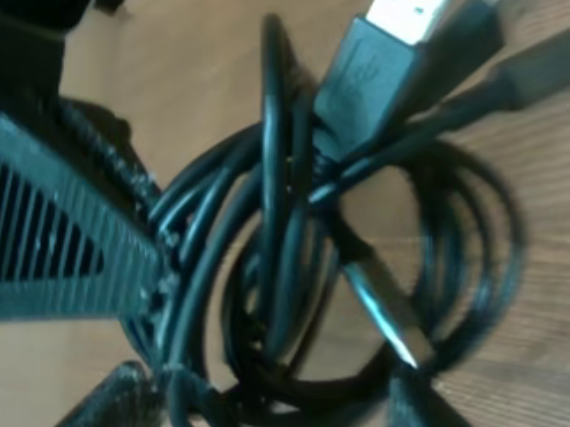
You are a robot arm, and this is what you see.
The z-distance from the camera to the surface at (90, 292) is 129 millimetres.
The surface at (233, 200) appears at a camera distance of 120 millimetres.
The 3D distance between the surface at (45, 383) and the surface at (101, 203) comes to 893 millimetres.
